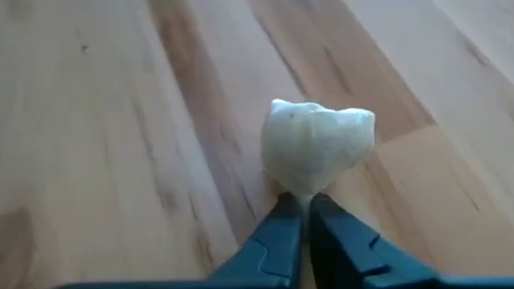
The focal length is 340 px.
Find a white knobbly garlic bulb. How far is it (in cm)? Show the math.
Position in the image: (316, 137)
Edge pixels: (309, 204), (321, 106)
Apparent size = √((321 − 309)² + (204 − 106)²) = 99 px
Actual size ≈ 2.9 cm
Distance = focal length × actual size ÷ apparent size = 340 × 2.9 ÷ 99 = 10.0 cm
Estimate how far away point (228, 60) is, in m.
0.143
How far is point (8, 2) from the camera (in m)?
0.153
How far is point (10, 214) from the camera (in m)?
0.107
